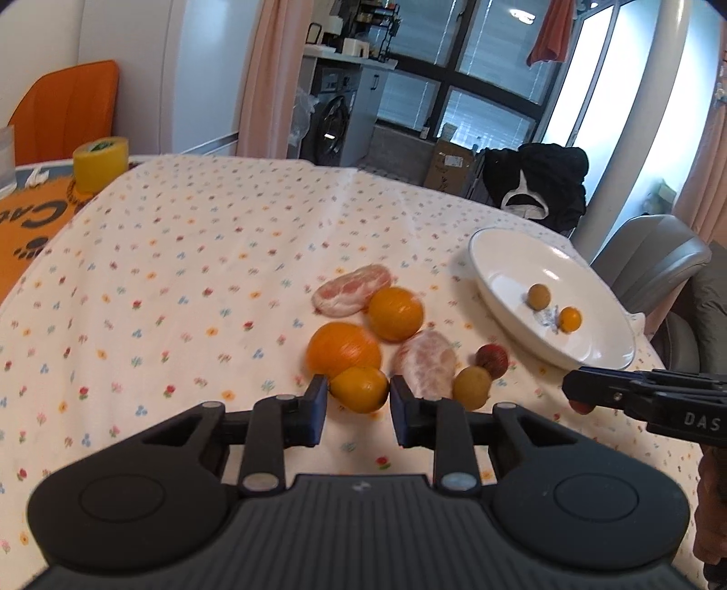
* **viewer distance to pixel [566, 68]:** 164.7cm
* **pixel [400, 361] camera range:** 20.3cm
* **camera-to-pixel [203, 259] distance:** 25.5cm
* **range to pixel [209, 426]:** 8.1cm
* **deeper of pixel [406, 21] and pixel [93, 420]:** pixel [406, 21]
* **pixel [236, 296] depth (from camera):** 23.6cm
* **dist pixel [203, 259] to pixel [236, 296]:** 5.3cm
